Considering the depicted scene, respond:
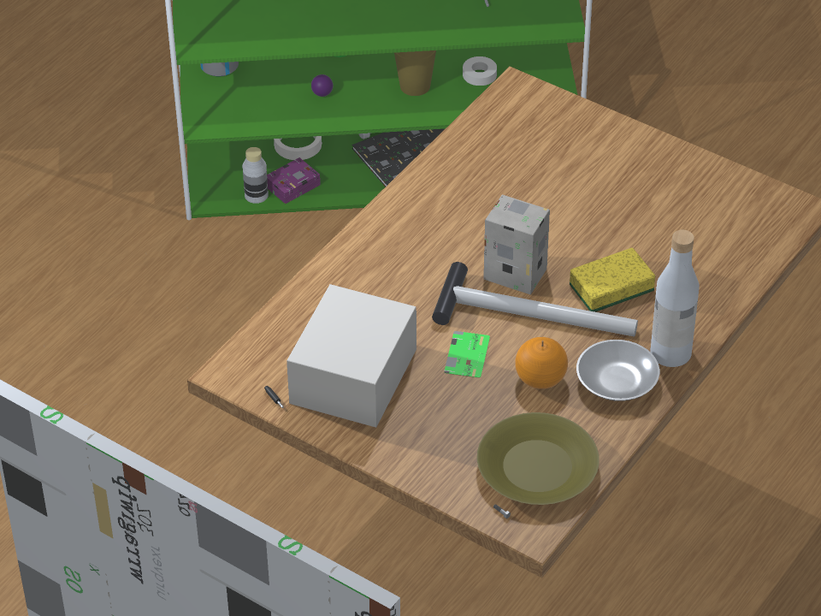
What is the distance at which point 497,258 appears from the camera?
3.498 metres

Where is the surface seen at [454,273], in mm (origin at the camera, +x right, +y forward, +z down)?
(66, 3514, -52)

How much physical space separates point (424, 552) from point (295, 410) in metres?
0.762

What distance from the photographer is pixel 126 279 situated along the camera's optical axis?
4517mm

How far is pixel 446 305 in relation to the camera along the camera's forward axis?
3467 mm

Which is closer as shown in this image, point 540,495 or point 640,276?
point 540,495

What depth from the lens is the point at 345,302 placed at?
3.381 meters

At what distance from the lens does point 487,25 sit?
4.427 meters

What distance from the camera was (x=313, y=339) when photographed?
3329 mm

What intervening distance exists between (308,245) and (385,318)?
1.243 metres

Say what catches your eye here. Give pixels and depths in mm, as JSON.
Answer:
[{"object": "hammer", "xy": [521, 306], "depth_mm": 3470}, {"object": "box", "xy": [516, 244], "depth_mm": 3459}]

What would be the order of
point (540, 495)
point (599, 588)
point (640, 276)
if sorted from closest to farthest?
point (540, 495)
point (640, 276)
point (599, 588)

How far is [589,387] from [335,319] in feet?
1.234

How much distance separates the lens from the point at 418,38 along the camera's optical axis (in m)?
4.399

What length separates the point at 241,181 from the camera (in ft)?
15.416

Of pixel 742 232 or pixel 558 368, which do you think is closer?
pixel 558 368

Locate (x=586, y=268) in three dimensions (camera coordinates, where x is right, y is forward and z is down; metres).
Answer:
(0.262, 3.512, -0.059)

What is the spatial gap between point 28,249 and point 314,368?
143.7 cm
